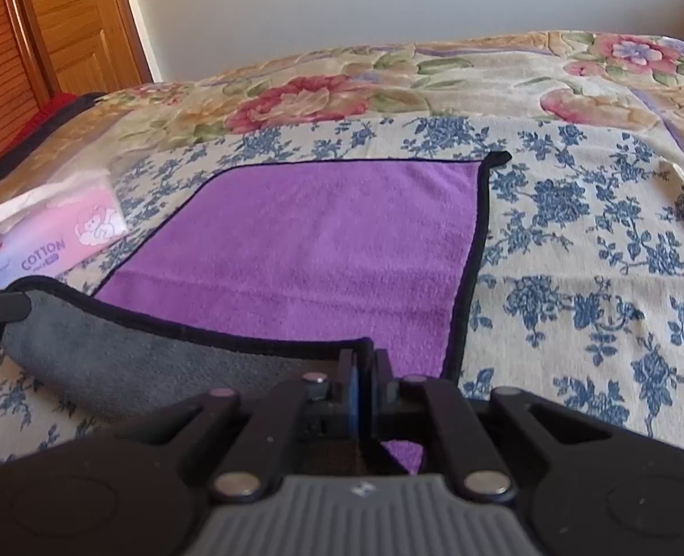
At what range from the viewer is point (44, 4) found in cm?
109.7

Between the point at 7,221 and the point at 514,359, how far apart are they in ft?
1.408

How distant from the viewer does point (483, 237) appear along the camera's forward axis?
27.1 cm

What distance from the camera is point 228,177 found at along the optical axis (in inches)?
17.09

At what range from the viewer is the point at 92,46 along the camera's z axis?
1.400 metres

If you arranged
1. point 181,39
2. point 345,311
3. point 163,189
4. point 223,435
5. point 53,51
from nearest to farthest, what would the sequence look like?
1. point 223,435
2. point 345,311
3. point 163,189
4. point 53,51
5. point 181,39

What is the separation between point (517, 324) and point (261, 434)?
18.3 centimetres

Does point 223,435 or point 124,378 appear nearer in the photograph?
point 223,435

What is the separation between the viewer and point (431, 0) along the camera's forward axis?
4.241ft

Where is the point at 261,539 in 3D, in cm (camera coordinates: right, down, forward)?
(-1.1, 3.4, 4.7)

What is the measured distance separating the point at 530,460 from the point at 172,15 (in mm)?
2122

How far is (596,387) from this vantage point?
176 millimetres

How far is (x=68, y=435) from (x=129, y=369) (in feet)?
0.296

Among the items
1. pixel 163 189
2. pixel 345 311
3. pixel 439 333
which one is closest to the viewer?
pixel 439 333

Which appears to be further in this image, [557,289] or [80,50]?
[80,50]

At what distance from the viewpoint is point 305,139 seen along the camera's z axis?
48.0 cm

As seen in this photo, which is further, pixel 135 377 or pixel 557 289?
pixel 557 289

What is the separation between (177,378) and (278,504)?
0.139 m

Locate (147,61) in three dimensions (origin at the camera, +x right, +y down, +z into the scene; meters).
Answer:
(-0.963, -1.035, 1.718)

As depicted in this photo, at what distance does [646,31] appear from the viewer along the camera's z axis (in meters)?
1.061

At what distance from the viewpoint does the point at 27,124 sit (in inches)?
30.84

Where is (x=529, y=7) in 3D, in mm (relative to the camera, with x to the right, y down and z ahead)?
(662, -967, 1189)

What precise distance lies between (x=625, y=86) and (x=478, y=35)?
1014 millimetres
